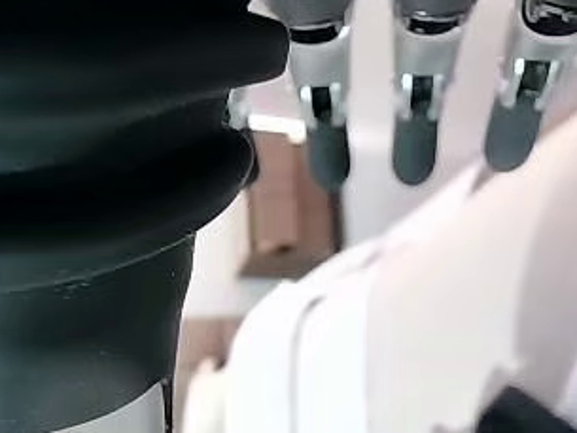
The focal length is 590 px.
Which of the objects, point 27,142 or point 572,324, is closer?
point 27,142

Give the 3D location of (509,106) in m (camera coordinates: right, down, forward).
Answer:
(0.062, -0.030, 0.170)

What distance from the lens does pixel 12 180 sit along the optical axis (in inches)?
2.07

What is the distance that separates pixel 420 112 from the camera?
172mm

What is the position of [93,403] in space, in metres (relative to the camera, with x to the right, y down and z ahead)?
(-0.021, 0.020, 0.062)

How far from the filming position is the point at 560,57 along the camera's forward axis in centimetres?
15.2

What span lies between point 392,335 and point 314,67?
2.006 feet

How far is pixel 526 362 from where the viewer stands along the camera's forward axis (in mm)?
462

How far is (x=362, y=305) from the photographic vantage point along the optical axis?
2.763 feet

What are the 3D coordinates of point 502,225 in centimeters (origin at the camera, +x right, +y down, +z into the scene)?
(19.9, 0.8, 54.6)

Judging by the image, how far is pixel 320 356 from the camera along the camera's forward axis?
1.011 m

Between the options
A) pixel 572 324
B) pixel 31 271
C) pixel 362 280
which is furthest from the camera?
pixel 362 280

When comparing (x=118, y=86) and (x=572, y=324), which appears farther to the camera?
(x=572, y=324)

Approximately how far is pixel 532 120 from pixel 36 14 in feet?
0.493

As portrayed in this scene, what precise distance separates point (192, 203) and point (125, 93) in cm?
1.3

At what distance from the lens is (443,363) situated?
1.933 feet

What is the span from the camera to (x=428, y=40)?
151mm

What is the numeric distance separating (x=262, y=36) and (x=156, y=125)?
0.053ft

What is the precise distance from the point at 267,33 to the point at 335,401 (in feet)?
2.913

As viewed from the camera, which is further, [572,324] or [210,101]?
[572,324]

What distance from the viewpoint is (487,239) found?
1.854 feet

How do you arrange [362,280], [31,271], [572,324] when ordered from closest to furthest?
[31,271]
[572,324]
[362,280]

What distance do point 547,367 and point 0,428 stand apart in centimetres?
45.2
